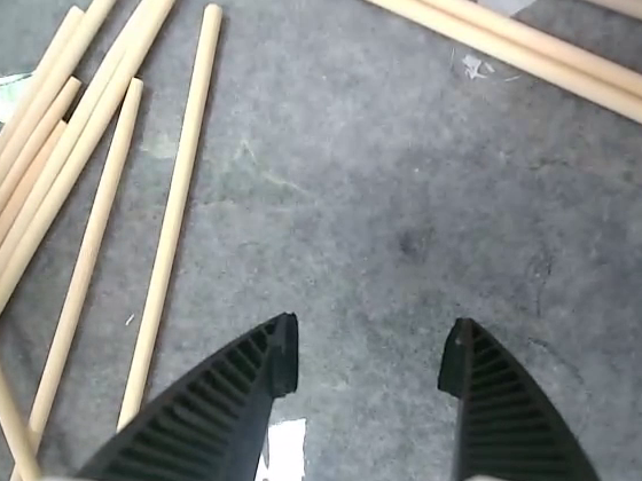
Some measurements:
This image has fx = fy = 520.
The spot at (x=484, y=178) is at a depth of 152 millimeters.
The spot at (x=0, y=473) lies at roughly 188 millimeters from the camera.
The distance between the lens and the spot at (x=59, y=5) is 186 millimeters.
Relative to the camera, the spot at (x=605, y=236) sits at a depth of 144 millimeters.
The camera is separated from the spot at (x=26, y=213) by 184 millimeters.
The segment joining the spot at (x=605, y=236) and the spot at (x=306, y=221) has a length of 86 millimeters.
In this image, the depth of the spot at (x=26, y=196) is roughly 184 millimeters.
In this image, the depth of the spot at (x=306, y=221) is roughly 164 millimeters.
